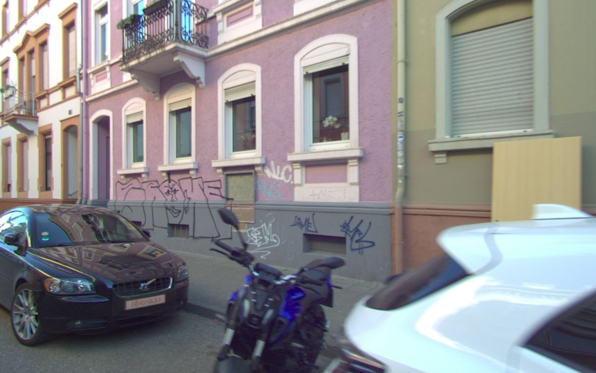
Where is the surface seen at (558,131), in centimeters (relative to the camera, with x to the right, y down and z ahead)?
(291, -60, 464)

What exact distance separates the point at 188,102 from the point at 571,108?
7.27m

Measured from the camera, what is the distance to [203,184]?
28.8ft

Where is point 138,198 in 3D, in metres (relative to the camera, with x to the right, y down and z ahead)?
(-4.30, 0.31, 10.48)

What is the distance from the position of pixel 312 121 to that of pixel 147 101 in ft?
17.3

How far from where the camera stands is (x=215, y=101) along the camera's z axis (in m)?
8.49

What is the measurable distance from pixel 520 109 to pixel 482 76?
24.2 inches

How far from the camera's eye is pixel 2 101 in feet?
61.4

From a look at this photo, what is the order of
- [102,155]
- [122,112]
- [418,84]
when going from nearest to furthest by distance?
[418,84] → [122,112] → [102,155]

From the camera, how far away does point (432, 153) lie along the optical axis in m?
5.60

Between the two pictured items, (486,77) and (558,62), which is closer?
(558,62)

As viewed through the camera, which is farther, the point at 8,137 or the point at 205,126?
the point at 8,137

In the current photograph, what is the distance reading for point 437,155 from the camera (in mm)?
5550

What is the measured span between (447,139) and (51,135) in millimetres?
14687

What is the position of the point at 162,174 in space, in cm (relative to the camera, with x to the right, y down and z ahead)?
(-335, -29, 964)

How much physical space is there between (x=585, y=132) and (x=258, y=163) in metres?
4.97

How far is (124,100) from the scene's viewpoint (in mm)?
10981

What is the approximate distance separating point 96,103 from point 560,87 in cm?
1204

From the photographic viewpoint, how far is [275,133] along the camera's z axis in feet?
24.3

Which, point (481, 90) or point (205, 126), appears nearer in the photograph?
point (481, 90)

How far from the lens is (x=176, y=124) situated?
31.8 feet

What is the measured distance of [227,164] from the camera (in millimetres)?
8097

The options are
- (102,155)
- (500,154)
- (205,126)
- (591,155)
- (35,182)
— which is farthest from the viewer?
(35,182)
